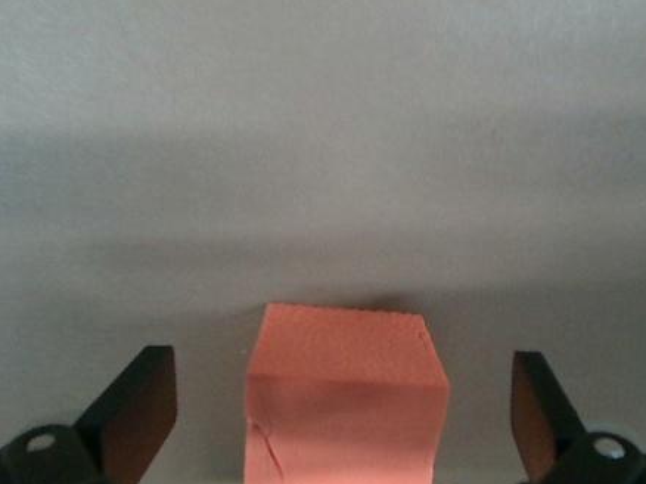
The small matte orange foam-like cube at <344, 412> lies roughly 0.010 meters from the fingertips.
